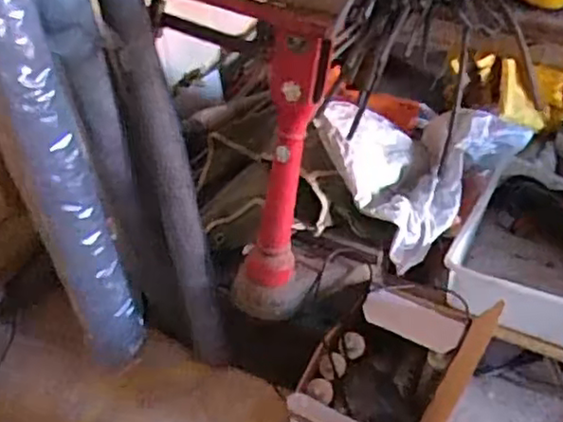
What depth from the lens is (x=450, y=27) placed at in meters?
0.847

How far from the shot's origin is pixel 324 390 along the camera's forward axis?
1110 mm

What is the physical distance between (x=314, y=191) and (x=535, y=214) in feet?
1.910

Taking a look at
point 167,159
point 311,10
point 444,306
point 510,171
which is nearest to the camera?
point 311,10

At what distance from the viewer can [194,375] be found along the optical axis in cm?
119.1

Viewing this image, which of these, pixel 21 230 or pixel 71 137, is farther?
pixel 21 230

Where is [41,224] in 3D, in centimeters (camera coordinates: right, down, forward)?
(-39.4, 2.2, 109.7)

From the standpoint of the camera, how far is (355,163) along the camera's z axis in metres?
1.258

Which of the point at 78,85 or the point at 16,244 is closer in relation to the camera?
the point at 78,85

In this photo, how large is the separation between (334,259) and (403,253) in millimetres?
137

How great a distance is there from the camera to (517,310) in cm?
116.6

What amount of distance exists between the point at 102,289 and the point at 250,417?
333 millimetres

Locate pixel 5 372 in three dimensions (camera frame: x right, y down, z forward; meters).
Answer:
(-0.487, 0.284, 1.181)

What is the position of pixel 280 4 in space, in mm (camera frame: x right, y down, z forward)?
(-2, -295, 947)

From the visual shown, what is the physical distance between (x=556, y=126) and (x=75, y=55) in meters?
1.345

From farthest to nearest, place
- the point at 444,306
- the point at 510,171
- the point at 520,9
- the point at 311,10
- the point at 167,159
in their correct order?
the point at 510,171 → the point at 444,306 → the point at 167,159 → the point at 311,10 → the point at 520,9

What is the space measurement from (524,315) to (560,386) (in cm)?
24.9

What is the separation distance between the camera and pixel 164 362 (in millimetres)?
1204

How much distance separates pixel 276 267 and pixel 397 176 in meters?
0.371

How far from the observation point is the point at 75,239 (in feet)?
3.538

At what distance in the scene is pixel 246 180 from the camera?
1340mm

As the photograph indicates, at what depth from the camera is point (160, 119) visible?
107.0 cm

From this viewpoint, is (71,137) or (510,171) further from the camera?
(510,171)
